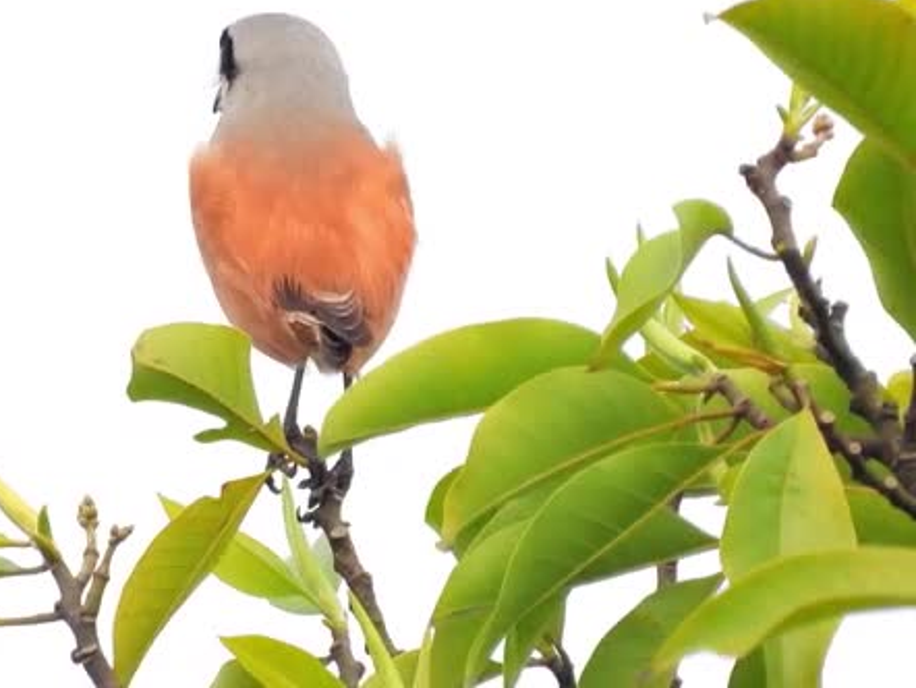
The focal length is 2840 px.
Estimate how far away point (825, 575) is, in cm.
61.1
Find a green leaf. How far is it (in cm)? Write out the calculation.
Pixel: (452, 376)
Opposite edges: (324, 421), (589, 330)
Size in pixels = √((589 - 324)² + (421 - 330)²) = 280 px
Real size ≈ 7.6 cm
Depth = focal length · real size / size in pixels = 2840 · 7.6 / 280 = 77.1 cm
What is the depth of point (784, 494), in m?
0.673
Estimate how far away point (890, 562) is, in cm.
61.2
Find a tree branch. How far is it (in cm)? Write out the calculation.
Pixel: (827, 309)
Opposite edges: (769, 152), (906, 488)
Size in pixels = √((906 - 769)² + (488 - 152)²) = 363 px
Real size ≈ 9.2 cm
Depth = focal length · real size / size in pixels = 2840 · 9.2 / 363 = 72.0 cm
